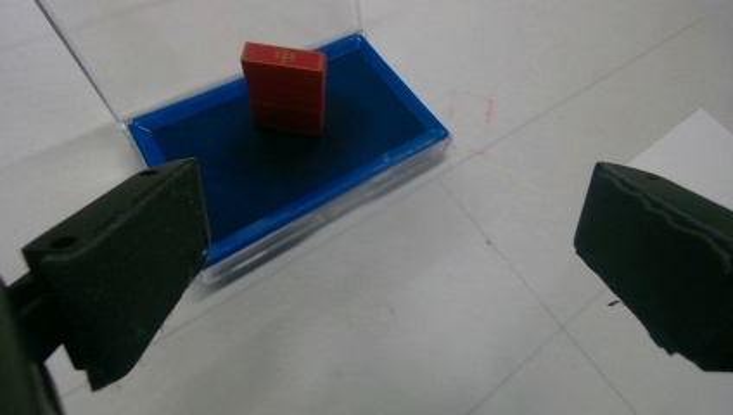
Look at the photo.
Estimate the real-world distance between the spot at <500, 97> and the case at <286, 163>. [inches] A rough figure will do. Approximately 5 inches.
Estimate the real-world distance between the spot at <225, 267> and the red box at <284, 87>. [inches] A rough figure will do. Approximately 3 inches.
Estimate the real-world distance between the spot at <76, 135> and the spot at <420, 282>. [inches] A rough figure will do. Approximately 7 inches.
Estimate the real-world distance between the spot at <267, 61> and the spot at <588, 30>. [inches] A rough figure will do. Approximately 10 inches.
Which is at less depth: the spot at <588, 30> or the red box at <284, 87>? The red box at <284, 87>.
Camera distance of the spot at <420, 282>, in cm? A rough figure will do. Approximately 17 centimeters.
